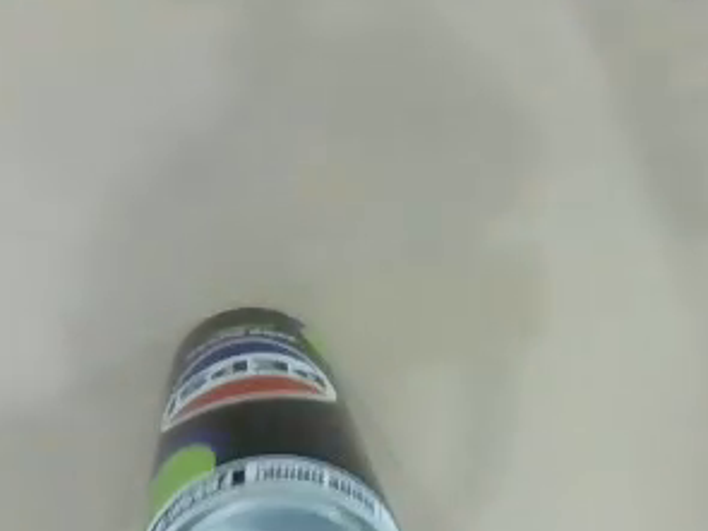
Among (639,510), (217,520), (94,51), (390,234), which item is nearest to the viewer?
(217,520)

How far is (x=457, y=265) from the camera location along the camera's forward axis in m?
0.294

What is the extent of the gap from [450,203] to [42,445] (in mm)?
163

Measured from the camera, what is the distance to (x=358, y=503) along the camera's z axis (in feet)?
0.524

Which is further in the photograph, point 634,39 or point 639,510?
point 639,510

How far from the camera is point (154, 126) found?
27.0 centimetres

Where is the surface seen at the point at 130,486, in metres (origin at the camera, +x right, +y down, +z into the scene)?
(-0.079, 0.077, 0.294)

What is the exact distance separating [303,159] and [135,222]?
0.189ft

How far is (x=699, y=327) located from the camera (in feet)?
1.028

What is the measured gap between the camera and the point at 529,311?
0.989ft

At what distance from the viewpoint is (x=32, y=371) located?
0.280 m

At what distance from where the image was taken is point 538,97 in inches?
11.25

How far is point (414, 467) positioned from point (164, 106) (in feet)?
0.500

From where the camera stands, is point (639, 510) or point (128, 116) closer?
point (128, 116)

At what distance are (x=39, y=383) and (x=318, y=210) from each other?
11.1 centimetres

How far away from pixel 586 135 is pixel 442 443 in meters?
0.120

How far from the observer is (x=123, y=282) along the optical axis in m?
0.279

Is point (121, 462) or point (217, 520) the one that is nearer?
point (217, 520)

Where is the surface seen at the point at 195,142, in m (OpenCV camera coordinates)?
(-0.050, -0.040, 0.273)

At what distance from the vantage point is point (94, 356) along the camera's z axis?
0.926ft

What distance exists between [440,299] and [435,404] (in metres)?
0.038

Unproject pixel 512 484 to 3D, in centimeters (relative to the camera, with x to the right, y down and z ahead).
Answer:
(6.0, 8.1, 31.5)

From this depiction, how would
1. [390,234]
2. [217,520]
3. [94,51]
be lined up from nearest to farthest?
[217,520]
[94,51]
[390,234]
